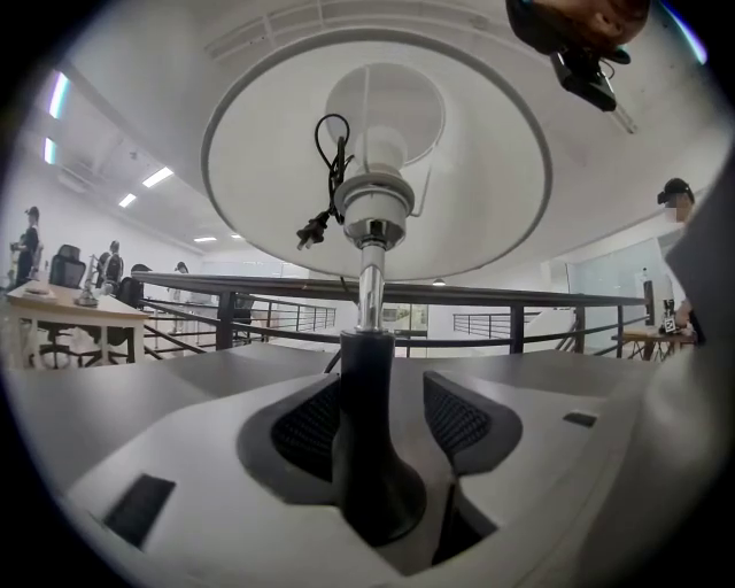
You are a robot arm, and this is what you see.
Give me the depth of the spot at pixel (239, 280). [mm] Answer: 688mm
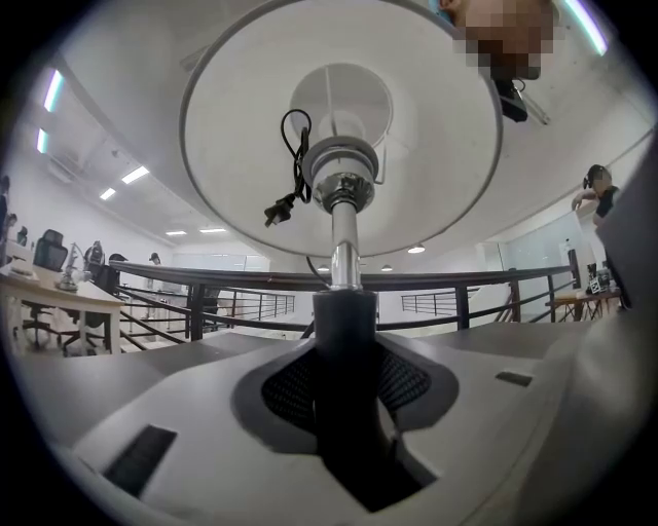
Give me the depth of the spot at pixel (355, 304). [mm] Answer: 89mm
